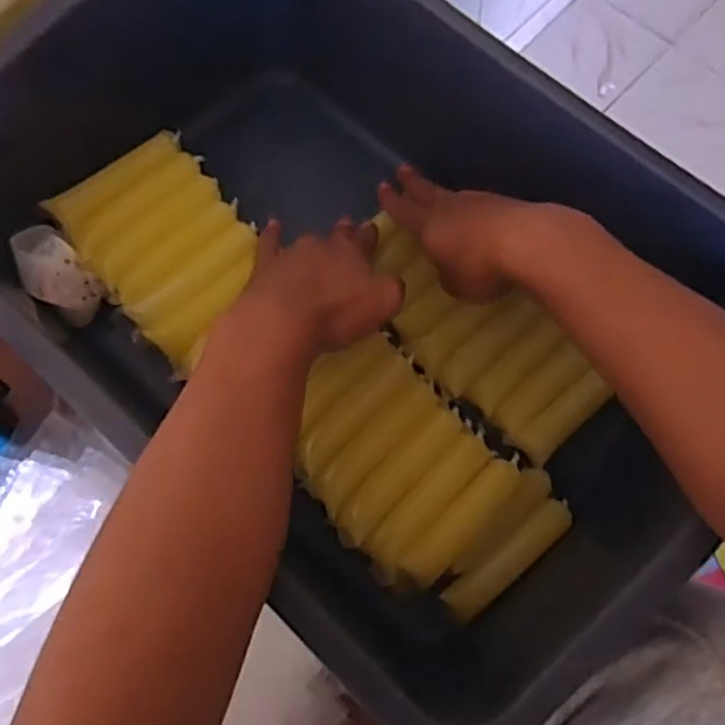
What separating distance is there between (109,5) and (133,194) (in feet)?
0.423

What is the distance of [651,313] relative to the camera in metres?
0.356

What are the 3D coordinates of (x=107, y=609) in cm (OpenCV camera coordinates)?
(-9.8, 9.5, 26.8)

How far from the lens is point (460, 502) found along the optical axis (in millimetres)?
470

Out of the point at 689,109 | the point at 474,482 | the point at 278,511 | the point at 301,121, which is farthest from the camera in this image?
the point at 689,109

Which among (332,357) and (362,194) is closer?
(332,357)

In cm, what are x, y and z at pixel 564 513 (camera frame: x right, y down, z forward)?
(14.0, 10.5, 48.8)

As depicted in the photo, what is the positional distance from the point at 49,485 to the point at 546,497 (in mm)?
332

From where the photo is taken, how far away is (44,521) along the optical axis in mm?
455

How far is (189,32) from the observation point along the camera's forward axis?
53.0cm

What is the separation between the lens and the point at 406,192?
21.66 inches

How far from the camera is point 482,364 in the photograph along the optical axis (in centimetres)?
52.1

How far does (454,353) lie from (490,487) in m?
0.106

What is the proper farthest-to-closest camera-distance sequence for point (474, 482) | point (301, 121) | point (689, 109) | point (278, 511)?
point (689, 109) > point (301, 121) > point (474, 482) > point (278, 511)

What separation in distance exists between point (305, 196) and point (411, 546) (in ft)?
1.046

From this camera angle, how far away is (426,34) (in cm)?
50.7

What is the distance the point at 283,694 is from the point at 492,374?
0.857 feet

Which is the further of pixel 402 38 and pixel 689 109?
pixel 689 109

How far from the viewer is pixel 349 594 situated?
1.505 ft

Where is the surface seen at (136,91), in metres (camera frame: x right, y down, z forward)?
(-0.172, -0.207, 0.532)

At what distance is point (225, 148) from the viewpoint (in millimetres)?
594

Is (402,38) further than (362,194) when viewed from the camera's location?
No

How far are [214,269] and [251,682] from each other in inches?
11.25
